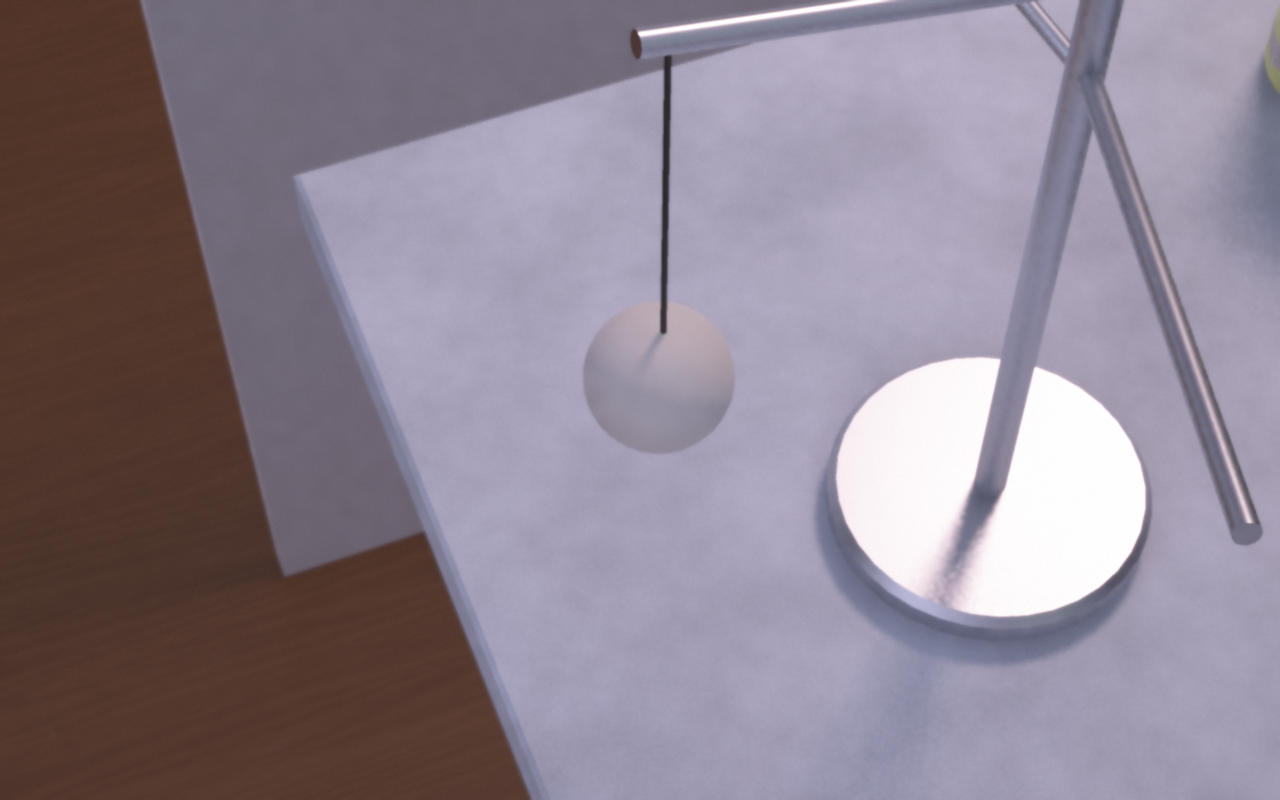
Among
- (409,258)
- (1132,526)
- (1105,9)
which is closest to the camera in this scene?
(1105,9)

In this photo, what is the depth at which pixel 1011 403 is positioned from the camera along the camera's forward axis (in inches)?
28.35

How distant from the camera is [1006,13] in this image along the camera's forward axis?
35.83 inches

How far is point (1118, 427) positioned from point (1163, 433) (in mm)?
24

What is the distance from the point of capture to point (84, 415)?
180.5 cm

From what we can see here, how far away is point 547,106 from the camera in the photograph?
2.892ft

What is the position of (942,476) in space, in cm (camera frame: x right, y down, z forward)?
(10.1, 2.5, 76.8)

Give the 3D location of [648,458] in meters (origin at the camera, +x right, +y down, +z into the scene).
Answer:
(0.003, 0.020, 0.789)

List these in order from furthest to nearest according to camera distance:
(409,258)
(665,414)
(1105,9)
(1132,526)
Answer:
(409,258) > (1132,526) > (665,414) > (1105,9)

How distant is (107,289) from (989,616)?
1.272 metres

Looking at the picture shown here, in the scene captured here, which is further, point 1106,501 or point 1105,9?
point 1106,501

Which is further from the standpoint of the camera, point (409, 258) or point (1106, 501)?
point (409, 258)

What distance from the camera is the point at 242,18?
1266 millimetres

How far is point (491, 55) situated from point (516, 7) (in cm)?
3.8

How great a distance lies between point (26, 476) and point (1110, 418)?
1176 mm

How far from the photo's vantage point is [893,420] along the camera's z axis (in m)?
0.781

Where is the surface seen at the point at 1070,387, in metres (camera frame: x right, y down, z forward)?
(0.147, -0.004, 0.789)

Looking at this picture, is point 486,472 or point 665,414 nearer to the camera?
point 665,414

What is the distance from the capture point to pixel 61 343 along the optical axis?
72.65 inches

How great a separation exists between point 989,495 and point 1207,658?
3.43 inches

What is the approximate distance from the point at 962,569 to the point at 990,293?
12.6 centimetres

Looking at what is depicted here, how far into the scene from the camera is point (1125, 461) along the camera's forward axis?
30.39 inches

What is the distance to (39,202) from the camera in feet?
6.329
